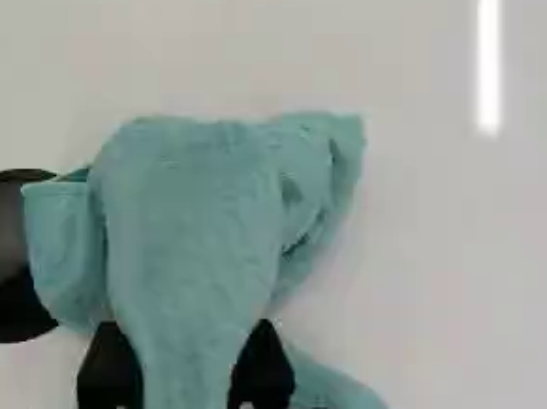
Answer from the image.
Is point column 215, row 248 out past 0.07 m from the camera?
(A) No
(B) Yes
B
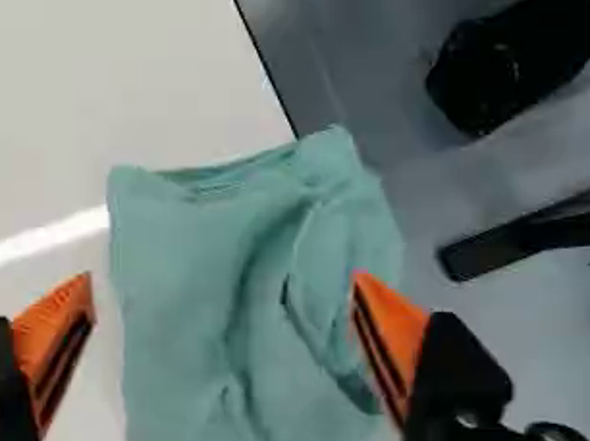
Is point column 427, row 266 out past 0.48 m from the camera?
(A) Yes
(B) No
A
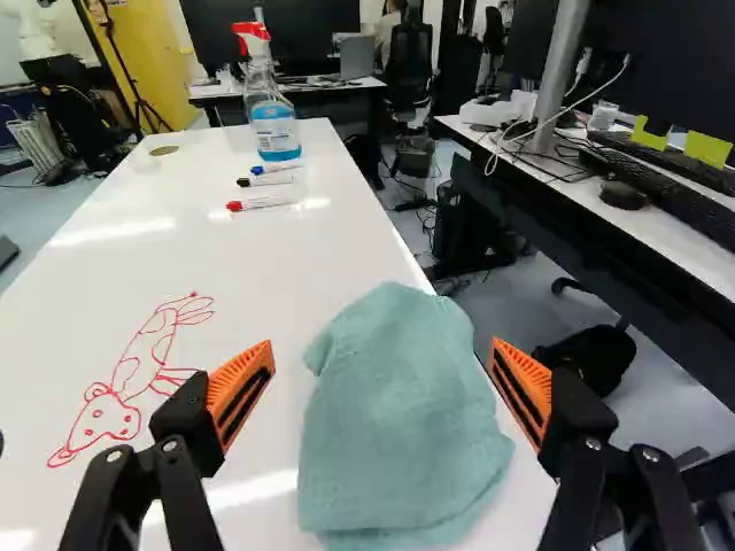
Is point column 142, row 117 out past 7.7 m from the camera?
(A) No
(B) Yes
A
